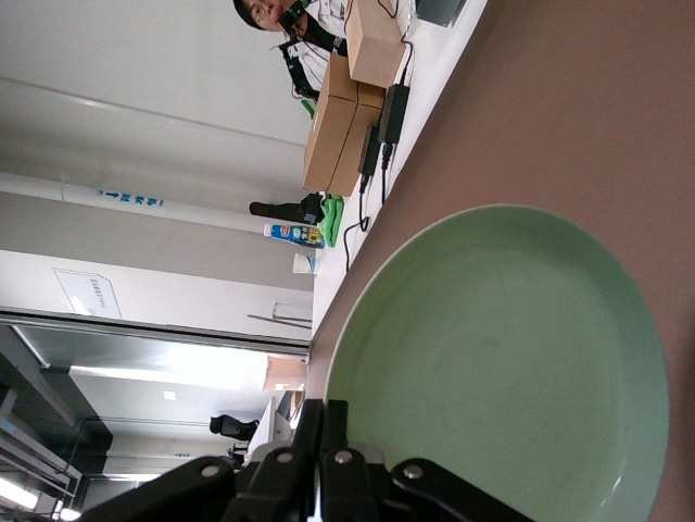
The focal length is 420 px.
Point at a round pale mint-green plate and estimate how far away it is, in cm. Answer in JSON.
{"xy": [497, 358], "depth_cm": 20.0}
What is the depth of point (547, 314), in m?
0.20
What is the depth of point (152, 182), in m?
3.03
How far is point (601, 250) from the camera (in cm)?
19.0
